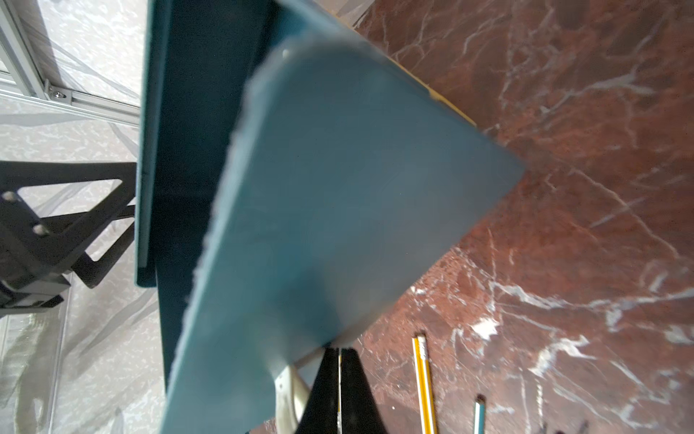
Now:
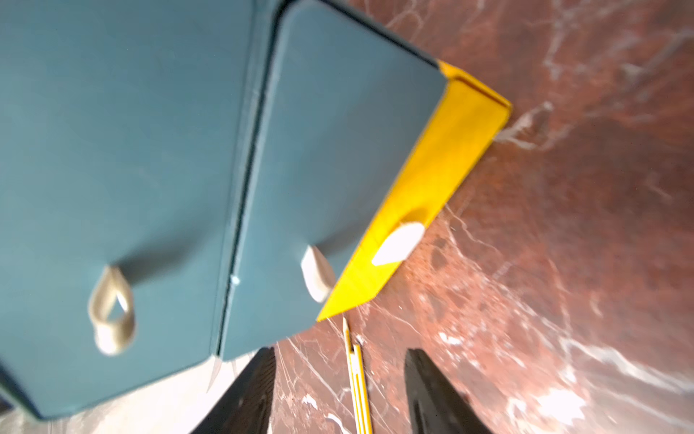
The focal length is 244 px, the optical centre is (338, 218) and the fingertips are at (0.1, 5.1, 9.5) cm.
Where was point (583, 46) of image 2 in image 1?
[520, 91]
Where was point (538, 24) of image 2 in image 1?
[497, 71]
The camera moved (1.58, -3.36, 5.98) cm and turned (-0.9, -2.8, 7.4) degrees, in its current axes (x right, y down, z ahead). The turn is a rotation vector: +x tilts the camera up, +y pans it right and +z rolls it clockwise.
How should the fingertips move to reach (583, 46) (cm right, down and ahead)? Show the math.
Match in image 1: (520, 91)
Lens distortion: small
Without the rotation = (520, 91) rotated by (0.9, 2.8, -7.4) degrees = (522, 57)
Disparity in x = 522 - 583 = -61 px
Pixels from centre = 522 - 338 = 184 px
Depth = (focal length * move right - pixels from centre * move ahead) / disparity = (244 * 1.58 - 184 * 5.98) / (-61) = (385.52 - 1100.32) / (-61) = -714.8 / (-61) = 11.7 cm
Right of the camera ~ 11.8 cm
Down from the camera ~ -7.7 cm
Offset = (right, down, depth) - fingertips = (11.8, -7.7, 11.7) - (0.1, 5.1, 9.5) = (11.7, -12.8, 2.2) cm
Between the fingers? no
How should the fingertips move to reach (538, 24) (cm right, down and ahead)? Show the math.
Match in image 1: (497, 71)
Lens distortion: small
Without the rotation = (497, 71) rotated by (0.9, 2.8, -7.4) degrees = (495, 40)
Disparity in x = 495 - 538 = -43 px
Pixels from centre = 495 - 338 = 157 px
Depth = (focal length * move right - pixels from centre * move ahead) / disparity = (244 * 1.58 - 157 * 5.98) / (-43) = (385.52 - 938.86) / (-43) = -553.34 / (-43) = 12.9 cm
Right of the camera ~ 10.6 cm
Down from the camera ~ -9.6 cm
Offset = (right, down, depth) - fingertips = (10.6, -9.6, 12.9) - (0.1, 5.1, 9.5) = (10.5, -14.7, 3.4) cm
Between the fingers? no
